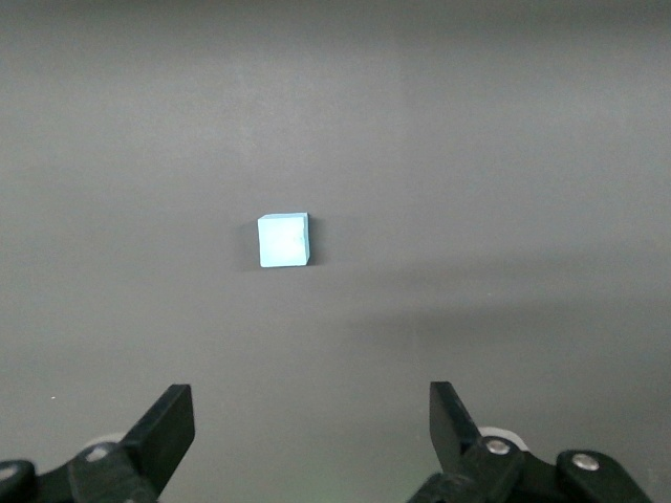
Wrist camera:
The gap from the gripper tips to the light blue block is around 0.367 m.
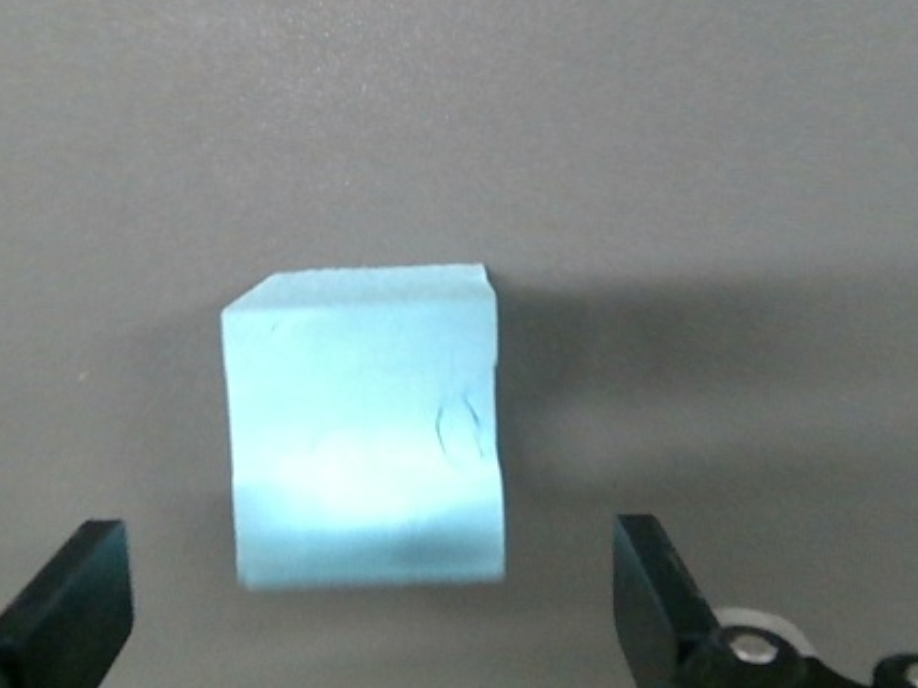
The gap from the gripper tips to the light blue block is around 0.040 m.
